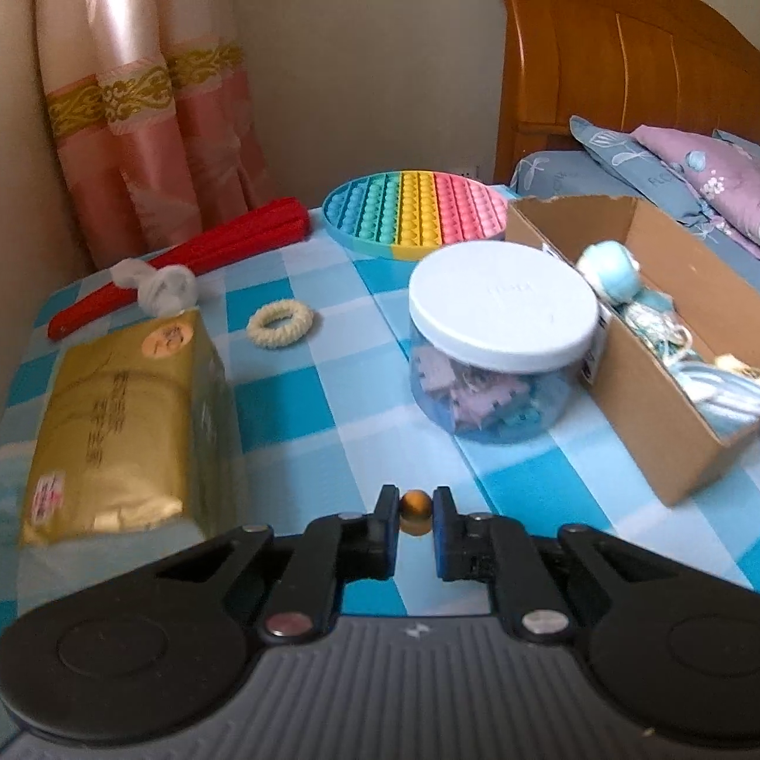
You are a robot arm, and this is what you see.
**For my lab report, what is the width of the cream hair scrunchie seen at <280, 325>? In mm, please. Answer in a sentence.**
For the cream hair scrunchie seen at <280, 325>, the width is 49 mm.

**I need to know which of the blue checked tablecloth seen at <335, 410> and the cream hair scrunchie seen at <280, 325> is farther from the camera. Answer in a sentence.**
Measured from the camera, the farther of the blue checked tablecloth seen at <335, 410> and the cream hair scrunchie seen at <280, 325> is the cream hair scrunchie.

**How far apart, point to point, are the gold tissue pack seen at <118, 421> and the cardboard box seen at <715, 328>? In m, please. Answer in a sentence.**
The 3D distance between the gold tissue pack seen at <118, 421> and the cardboard box seen at <715, 328> comes to 0.384 m.

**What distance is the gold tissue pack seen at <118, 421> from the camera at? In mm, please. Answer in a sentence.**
Looking through the camera, the gold tissue pack seen at <118, 421> is about 163 mm away.

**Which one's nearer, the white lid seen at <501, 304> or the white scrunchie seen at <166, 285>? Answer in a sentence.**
Looking at the white lid seen at <501, 304> and the white scrunchie seen at <166, 285>, what sits nearer the lens is the white lid.

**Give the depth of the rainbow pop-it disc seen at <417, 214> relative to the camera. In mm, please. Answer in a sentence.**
Along the camera's viewing axis, the rainbow pop-it disc seen at <417, 214> is 407 mm out.

